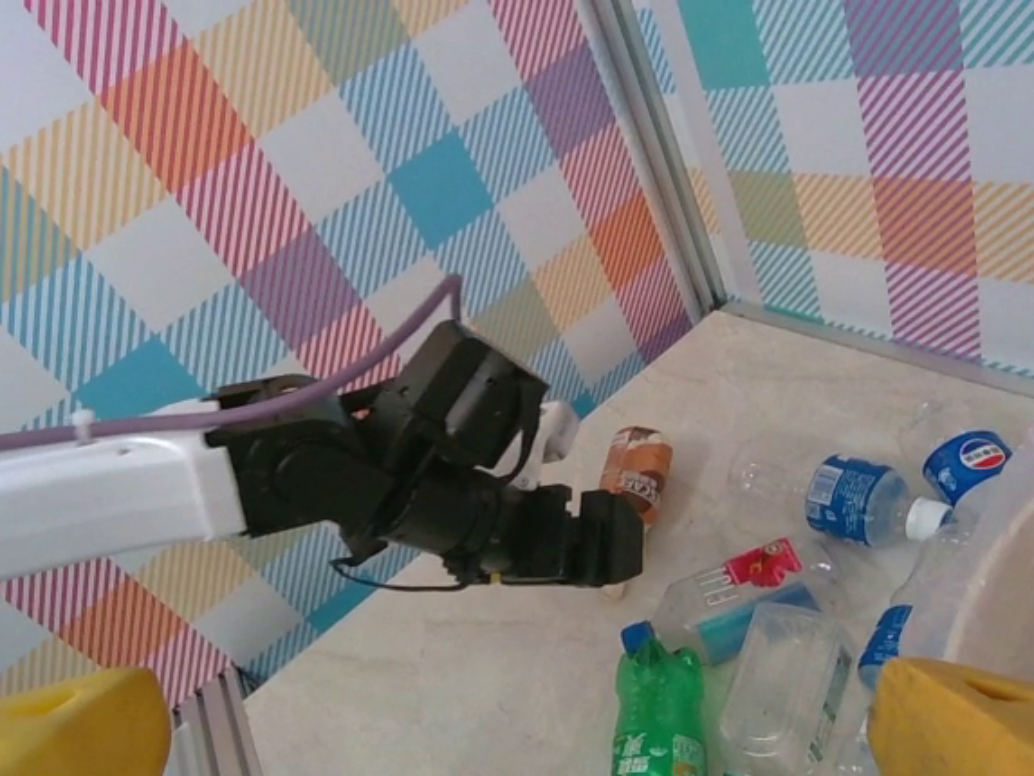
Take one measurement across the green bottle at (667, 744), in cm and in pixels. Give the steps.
Real size ≈ 5.6 cm
Endpoints: (614, 744), (702, 744)
Size in pixels = 702 - 614 = 88 px
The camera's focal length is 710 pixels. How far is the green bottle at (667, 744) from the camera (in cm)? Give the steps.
Distance = focal length · real size / size in pixels = 710 · 5.6 / 88 = 45.2 cm
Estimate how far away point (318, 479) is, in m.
0.342
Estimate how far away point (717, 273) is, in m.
0.890
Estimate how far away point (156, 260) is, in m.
0.615
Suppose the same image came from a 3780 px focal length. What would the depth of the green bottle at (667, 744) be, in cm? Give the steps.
Distance = focal length · real size / size in pixels = 3780 · 5.6 / 88 = 240.5 cm
